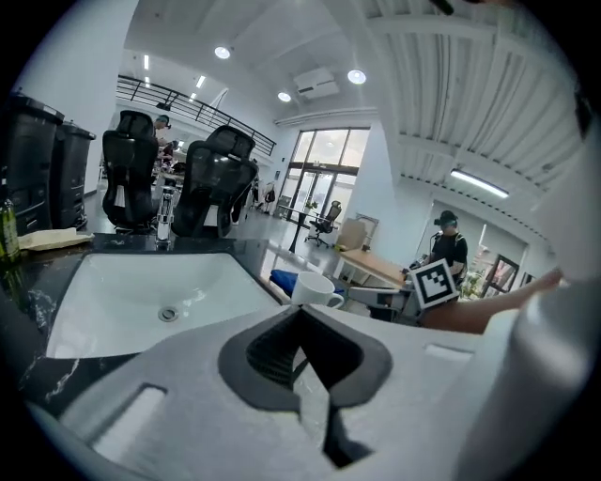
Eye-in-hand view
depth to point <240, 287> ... 34 cm.
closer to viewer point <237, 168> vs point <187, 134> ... Point <237, 168>.
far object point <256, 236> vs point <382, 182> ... Point <382, 182>.
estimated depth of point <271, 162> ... 549 cm.
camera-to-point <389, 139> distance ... 180 cm.
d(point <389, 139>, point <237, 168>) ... 239 cm.
